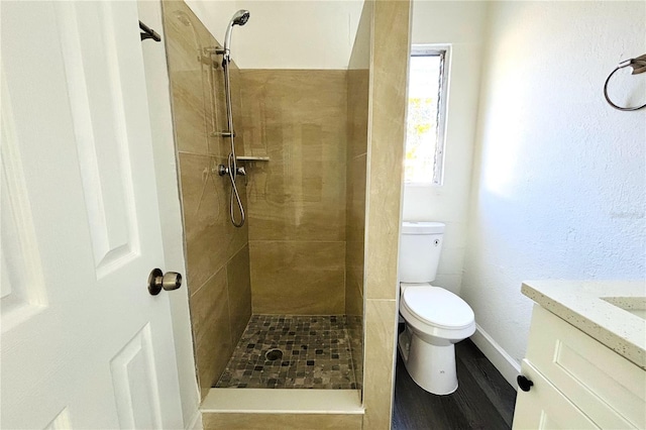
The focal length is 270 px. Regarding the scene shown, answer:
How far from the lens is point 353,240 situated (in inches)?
60.7

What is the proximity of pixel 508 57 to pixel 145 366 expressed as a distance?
88.9 inches

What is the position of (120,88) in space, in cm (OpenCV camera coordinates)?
(-44, -28, 59)

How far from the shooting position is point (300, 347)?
1.70 meters

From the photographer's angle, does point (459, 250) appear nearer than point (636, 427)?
No

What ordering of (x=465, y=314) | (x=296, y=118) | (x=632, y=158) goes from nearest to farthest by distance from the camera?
(x=632, y=158) < (x=465, y=314) < (x=296, y=118)

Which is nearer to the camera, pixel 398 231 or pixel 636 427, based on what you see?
pixel 636 427

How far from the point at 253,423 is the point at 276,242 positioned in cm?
108

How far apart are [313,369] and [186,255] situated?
94 cm

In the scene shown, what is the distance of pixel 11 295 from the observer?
368 mm

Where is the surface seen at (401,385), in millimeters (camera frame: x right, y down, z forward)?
(474, 1031, 1627)

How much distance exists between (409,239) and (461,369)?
0.88 meters

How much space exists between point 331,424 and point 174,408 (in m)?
0.75

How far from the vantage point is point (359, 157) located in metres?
1.27

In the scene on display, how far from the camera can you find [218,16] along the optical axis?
4.99ft

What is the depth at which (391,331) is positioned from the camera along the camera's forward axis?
1.13 m

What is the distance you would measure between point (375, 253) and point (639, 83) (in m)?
1.13

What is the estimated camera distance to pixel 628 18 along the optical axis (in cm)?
101

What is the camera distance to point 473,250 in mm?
1956

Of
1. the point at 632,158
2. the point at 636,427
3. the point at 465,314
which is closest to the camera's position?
the point at 636,427

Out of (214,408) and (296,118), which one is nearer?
(214,408)

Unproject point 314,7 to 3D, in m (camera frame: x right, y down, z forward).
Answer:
(-0.06, -1.37, 1.77)

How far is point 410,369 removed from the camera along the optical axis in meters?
1.69
